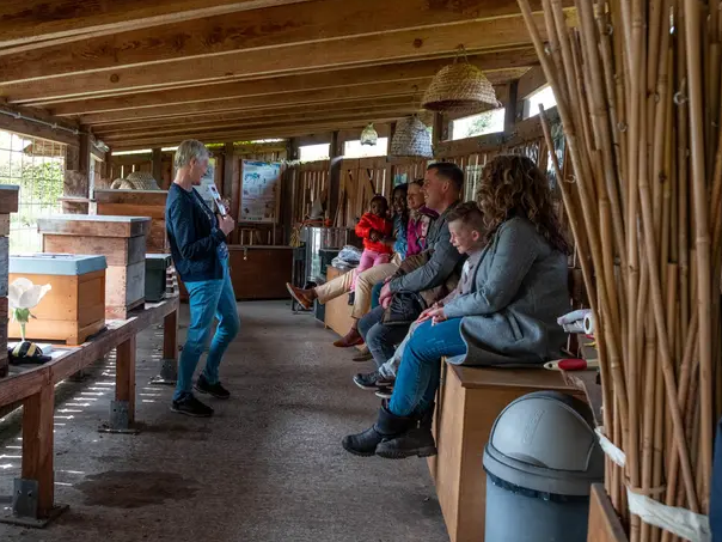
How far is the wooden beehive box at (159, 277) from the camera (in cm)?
471.9
